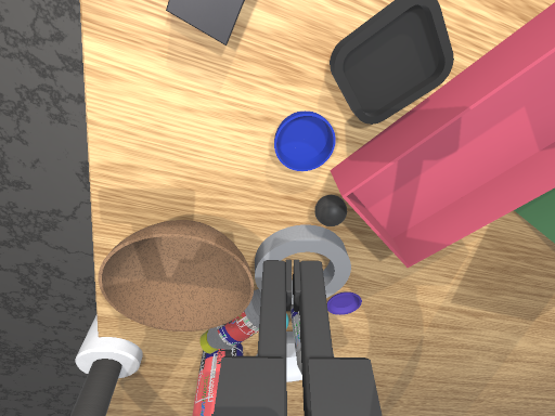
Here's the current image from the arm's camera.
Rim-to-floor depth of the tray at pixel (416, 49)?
around 0.010 m
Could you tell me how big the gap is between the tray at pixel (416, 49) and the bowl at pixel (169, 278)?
around 0.157 m
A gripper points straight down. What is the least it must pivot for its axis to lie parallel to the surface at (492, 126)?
around 90 degrees
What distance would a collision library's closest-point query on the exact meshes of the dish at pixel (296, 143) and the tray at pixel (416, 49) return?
around 0.021 m
